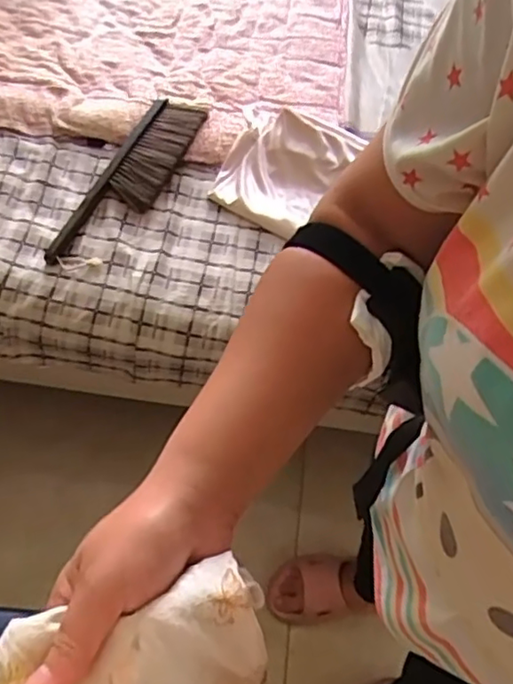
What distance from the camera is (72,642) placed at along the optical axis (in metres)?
0.269

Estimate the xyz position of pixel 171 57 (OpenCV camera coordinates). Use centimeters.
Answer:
(-16.5, -55.7, 114.0)

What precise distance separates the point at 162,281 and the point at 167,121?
0.318m

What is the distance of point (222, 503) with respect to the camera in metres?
0.315

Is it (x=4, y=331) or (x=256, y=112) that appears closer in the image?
(x=4, y=331)

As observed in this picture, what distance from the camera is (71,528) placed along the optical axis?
1.223 metres

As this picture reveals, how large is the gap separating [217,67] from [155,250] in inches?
17.51

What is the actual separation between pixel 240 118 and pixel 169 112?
5.04 inches

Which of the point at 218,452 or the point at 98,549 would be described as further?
the point at 218,452

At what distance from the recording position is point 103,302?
893 mm

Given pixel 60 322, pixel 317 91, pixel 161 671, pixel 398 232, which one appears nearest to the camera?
pixel 161 671

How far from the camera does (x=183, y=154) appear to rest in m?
1.015

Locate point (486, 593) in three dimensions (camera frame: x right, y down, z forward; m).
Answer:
(0.118, 0.129, 0.331)

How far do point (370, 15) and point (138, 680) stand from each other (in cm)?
133.3

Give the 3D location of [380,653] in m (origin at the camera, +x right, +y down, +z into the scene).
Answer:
(0.226, 0.572, 1.183)

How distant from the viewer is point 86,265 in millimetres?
904

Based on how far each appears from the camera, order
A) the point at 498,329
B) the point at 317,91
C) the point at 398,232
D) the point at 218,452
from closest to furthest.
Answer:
the point at 498,329
the point at 218,452
the point at 398,232
the point at 317,91

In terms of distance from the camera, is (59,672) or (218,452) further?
(218,452)

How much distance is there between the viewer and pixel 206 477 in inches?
12.08

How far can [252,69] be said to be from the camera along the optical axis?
3.733 ft

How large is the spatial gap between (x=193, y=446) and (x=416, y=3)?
1.323 meters

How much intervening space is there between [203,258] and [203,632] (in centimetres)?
71.3

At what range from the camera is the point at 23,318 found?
88.3cm
